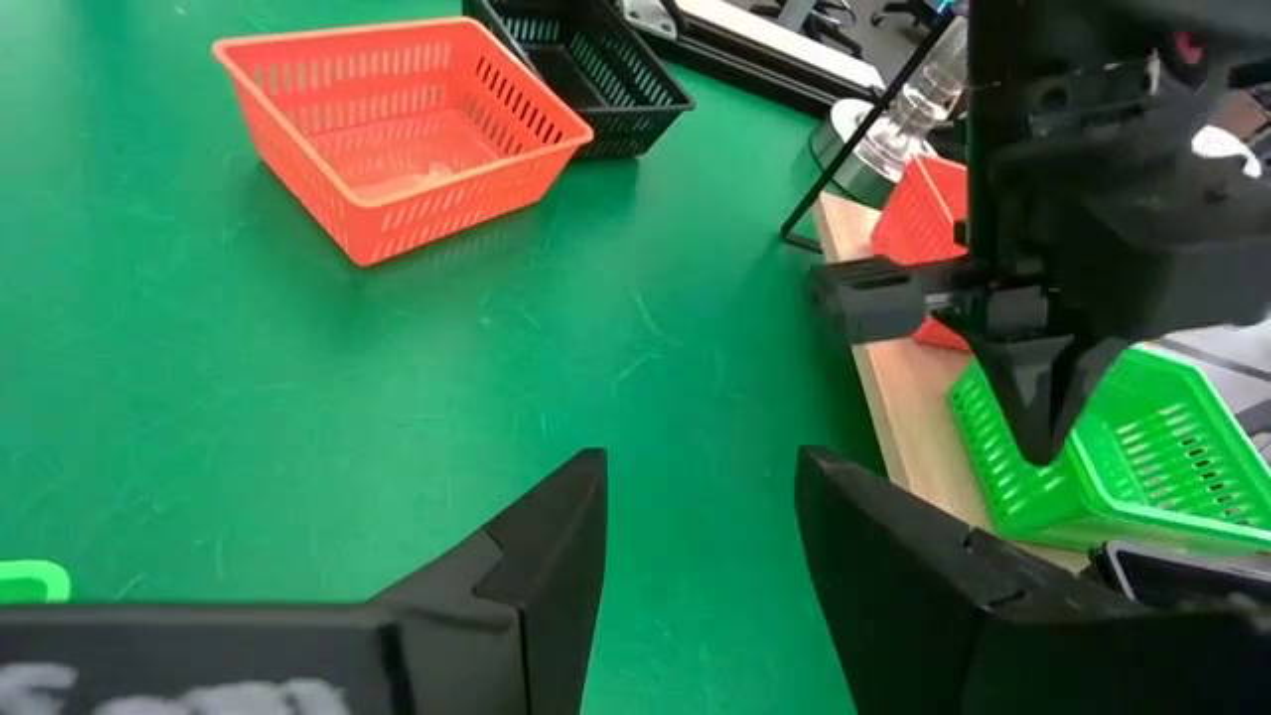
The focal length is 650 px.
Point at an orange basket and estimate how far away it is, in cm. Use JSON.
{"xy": [418, 138], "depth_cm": 38.1}
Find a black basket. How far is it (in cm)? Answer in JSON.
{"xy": [570, 38], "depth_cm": 49.1}
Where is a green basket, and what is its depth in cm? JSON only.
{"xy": [1158, 475], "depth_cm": 35.6}
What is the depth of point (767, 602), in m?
0.294
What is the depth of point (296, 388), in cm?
26.6
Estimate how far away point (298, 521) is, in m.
0.237
